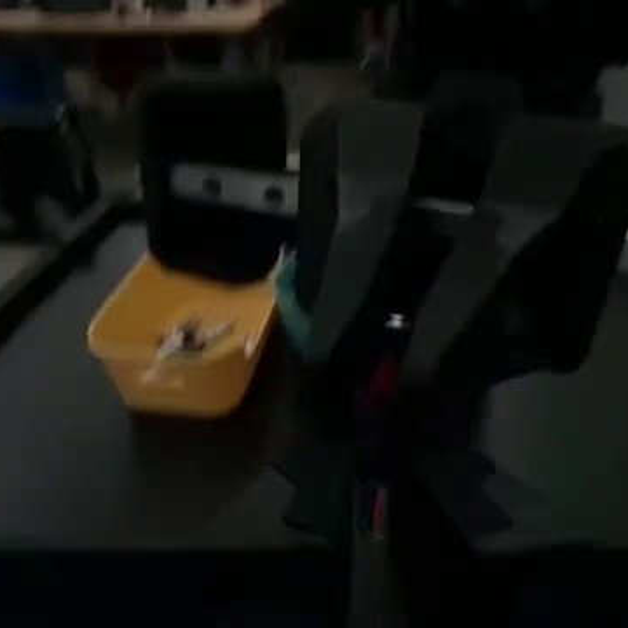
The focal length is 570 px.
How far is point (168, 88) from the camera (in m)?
0.159
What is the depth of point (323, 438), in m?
0.085
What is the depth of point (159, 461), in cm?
35.7
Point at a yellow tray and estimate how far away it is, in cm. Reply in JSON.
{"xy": [192, 386], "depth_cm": 35.8}
